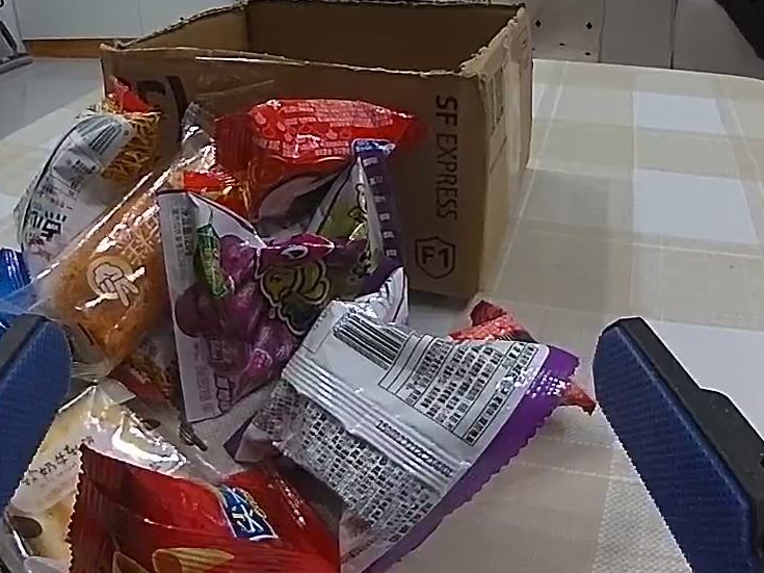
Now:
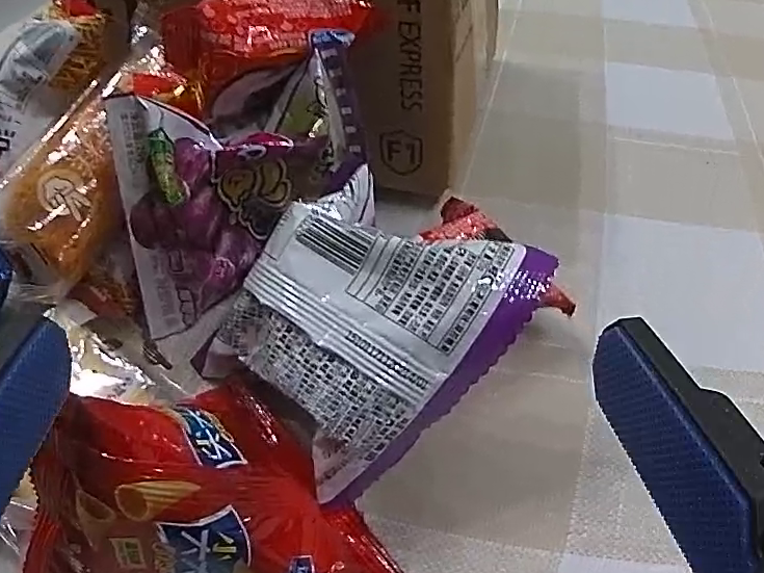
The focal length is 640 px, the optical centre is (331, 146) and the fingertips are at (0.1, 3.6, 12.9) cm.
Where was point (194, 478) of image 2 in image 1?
[228, 548]
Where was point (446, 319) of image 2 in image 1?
[471, 412]
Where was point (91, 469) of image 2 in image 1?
[131, 533]
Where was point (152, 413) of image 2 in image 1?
[191, 486]
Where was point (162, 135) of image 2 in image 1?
[210, 231]
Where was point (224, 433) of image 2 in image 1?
[257, 509]
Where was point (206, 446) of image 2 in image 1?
[240, 520]
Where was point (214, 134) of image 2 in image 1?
[259, 233]
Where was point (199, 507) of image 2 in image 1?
out of view
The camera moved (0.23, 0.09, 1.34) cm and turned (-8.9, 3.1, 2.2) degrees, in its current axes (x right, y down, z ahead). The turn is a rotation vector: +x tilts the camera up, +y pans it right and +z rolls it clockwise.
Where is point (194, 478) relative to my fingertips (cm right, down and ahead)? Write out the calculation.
In image 1: (228, 548)
Lens distortion: too large to triangulate
Estimated depth ≈ 12.8 cm
Right of the camera ≈ -3.1 cm
Down from the camera ≈ 7.5 cm
From the fingertips = (right, down, depth) − fingertips = (-3.1, 7.5, 12.8) − (0.1, 3.6, 12.9) = (-3.2, 3.9, -0.1) cm
Between the fingers? no
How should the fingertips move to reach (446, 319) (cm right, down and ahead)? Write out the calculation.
In image 1: (471, 412)
Lens distortion: too large to triangulate
Estimated depth ≈ 15.5 cm
Right of the camera ≈ 2.9 cm
Down from the camera ≈ 4.4 cm
From the fingertips = (right, down, depth) − fingertips = (2.9, 4.4, 15.5) − (0.1, 3.6, 12.9) = (2.8, 0.8, 2.6) cm
Between the fingers? no
